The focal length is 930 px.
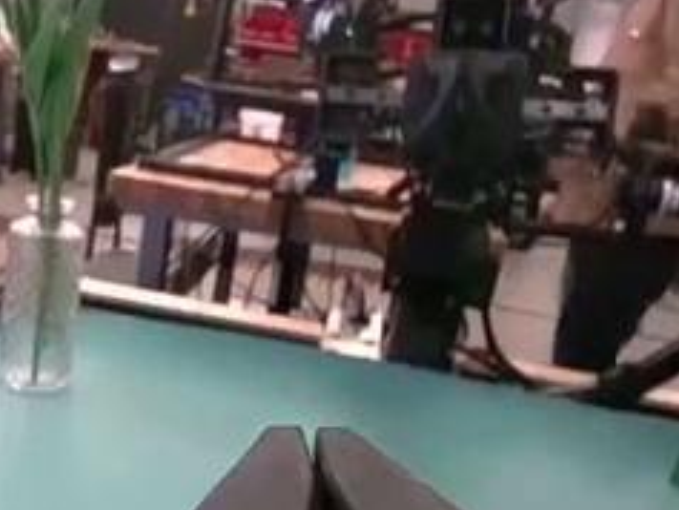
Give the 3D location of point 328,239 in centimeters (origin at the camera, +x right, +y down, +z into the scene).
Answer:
(-2.7, -2.9, 180.5)

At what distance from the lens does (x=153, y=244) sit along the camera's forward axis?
72.65 inches

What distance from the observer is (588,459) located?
2.243ft

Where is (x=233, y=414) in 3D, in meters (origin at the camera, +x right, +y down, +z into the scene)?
(-0.076, 0.113, 0.649)

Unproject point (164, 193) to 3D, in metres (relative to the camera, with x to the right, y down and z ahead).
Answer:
(-0.346, -0.120, 1.805)

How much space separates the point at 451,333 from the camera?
2.537ft

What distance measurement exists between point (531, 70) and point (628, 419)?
0.319 m

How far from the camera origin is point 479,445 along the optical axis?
67.1 centimetres

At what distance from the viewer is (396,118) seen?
2.028 ft

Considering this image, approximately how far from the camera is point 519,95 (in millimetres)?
594

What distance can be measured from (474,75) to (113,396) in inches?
12.73

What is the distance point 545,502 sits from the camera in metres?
0.600

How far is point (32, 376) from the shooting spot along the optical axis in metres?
0.630

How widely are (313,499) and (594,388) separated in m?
0.725

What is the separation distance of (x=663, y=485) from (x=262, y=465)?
632mm

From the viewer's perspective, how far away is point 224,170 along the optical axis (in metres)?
1.976

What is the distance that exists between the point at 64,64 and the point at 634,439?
0.506m
